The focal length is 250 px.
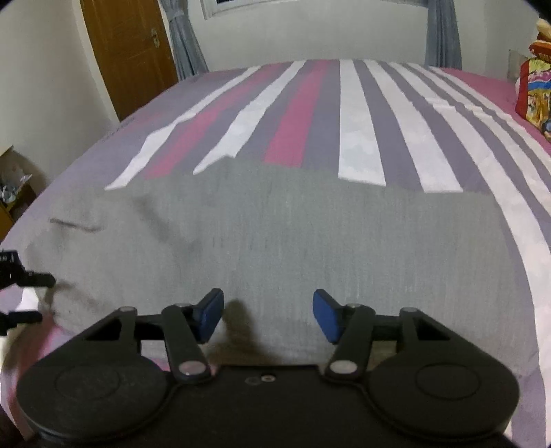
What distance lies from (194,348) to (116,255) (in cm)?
24.5

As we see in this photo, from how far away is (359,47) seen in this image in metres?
1.365

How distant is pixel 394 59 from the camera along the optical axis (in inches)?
53.17

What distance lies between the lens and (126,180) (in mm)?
390

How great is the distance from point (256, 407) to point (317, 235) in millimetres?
188

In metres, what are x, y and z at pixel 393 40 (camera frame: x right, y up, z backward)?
(0.870, 1.362, -1.249)

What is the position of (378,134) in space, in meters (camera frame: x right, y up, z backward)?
(0.167, 0.153, -0.347)

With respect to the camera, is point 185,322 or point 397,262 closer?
point 185,322

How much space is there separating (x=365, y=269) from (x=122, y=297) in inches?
8.66

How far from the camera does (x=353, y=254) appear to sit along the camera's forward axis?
202 mm

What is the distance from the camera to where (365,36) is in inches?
50.72

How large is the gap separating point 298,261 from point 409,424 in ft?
0.574

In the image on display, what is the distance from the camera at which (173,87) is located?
38.05 inches

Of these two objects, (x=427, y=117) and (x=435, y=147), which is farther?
(x=427, y=117)

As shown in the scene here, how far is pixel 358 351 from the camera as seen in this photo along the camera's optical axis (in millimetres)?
63

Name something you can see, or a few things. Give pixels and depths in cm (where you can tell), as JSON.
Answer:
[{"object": "brown door", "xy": [126, 52], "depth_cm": 155.4}, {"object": "cluttered low shelf", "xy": [14, 192]}, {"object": "colourful cushion", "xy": [536, 100]}, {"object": "bed cover", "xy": [354, 131], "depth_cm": 36.0}, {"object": "pants", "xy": [293, 234], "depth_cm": 22.9}]

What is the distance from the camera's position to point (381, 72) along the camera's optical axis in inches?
25.97
